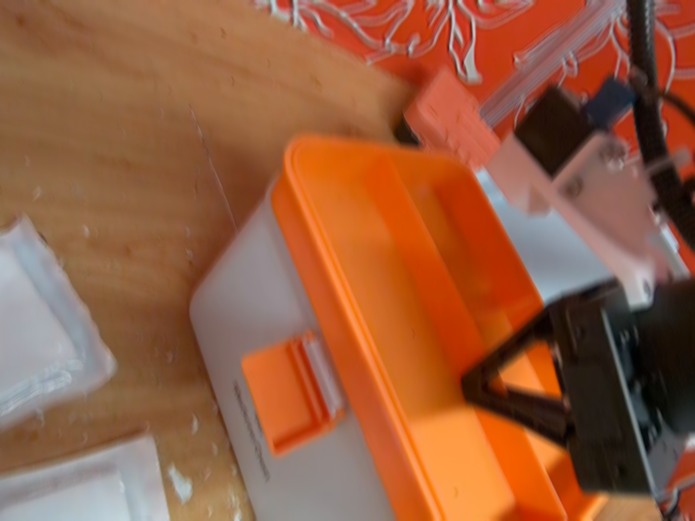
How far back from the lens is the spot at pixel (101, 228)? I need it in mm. The spot at pixel (101, 228) sits about 329 mm away.
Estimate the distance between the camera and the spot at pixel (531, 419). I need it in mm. Approximately 215 mm.
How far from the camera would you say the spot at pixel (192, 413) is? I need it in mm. About 301 mm.
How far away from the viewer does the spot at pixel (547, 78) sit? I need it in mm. Maybe 834 mm.
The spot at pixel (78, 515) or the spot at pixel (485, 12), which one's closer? The spot at pixel (78, 515) is in front.
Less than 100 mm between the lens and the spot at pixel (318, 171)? No
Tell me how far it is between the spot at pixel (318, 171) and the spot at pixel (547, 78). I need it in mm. Around 727 mm.
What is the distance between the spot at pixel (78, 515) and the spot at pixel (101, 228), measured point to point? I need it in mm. roughly 163 mm
